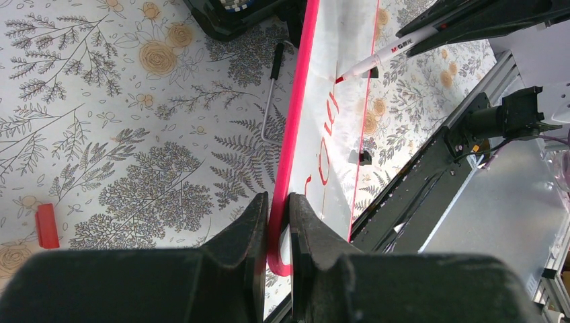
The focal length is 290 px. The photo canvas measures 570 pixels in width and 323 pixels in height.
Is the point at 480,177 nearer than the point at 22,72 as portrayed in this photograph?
No

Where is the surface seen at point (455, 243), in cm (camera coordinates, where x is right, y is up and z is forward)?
(33.7, -15.8, 57.2)

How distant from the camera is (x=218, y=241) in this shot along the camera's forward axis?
0.273 feet

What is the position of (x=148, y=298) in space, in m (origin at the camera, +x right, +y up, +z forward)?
(-0.015, -0.014, 0.031)

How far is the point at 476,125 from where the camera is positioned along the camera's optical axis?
0.594 m

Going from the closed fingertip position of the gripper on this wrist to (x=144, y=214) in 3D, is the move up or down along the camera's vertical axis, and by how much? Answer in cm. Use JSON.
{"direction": "down", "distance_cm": 3.5}

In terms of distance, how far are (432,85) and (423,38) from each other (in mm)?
435

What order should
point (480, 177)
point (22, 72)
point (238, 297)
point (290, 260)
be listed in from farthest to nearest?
1. point (480, 177)
2. point (22, 72)
3. point (290, 260)
4. point (238, 297)

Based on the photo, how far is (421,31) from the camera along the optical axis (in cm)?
20.1

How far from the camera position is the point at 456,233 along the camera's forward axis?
1.887 feet

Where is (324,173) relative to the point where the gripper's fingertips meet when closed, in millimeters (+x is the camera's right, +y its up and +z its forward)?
(31, 12, 67)

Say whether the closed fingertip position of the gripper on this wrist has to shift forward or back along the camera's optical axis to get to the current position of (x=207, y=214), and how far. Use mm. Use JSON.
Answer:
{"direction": "forward", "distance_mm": 193}

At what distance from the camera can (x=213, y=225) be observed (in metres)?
0.344

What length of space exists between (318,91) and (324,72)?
20mm

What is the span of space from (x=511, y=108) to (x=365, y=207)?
0.337 m

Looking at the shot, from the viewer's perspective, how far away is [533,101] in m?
0.492

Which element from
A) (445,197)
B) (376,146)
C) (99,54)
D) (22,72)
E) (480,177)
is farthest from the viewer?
(480,177)

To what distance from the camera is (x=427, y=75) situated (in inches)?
22.78

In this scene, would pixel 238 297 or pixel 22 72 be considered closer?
pixel 238 297

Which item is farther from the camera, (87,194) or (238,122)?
(238,122)

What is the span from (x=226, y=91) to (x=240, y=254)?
32.4 cm

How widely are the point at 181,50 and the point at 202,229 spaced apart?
21.5 centimetres

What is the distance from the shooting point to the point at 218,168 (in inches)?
13.91

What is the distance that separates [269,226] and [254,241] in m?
0.042

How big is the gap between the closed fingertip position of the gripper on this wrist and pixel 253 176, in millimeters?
229

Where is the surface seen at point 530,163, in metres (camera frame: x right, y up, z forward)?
(0.652, 0.004, 0.762)

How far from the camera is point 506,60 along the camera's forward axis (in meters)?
0.749
